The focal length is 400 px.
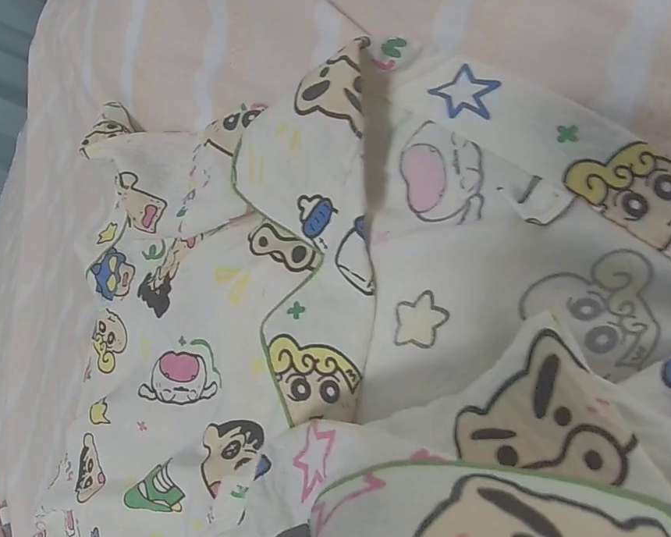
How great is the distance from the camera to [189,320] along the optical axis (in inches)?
8.36

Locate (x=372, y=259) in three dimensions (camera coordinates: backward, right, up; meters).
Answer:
(-0.163, 0.015, 0.004)

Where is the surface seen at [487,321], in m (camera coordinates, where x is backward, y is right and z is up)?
(-0.133, 0.052, -0.017)

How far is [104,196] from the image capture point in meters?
0.334

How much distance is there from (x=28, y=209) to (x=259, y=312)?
49.8cm

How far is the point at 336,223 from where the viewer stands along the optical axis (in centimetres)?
16.7

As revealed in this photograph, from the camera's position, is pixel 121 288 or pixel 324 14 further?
pixel 121 288

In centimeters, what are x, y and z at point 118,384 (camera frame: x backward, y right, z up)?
(-24.4, -14.8, -7.7)

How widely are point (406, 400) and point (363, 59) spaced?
0.427ft

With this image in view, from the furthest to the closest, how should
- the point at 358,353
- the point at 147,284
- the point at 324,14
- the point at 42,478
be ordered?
the point at 42,478, the point at 147,284, the point at 324,14, the point at 358,353

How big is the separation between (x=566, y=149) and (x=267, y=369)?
0.153 metres

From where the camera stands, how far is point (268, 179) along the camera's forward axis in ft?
0.575

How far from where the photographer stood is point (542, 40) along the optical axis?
0.142 m

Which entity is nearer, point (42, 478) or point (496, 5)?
point (496, 5)

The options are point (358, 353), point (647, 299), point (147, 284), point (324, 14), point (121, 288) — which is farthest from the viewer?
point (121, 288)

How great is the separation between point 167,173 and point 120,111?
0.309 ft

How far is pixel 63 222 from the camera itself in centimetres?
41.0

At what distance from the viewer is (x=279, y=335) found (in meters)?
0.171

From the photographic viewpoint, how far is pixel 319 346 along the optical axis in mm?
163

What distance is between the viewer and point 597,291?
0.376 feet

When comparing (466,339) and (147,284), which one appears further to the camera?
(147,284)

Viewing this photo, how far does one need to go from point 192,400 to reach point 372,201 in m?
0.146

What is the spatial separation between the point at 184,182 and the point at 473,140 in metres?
0.156
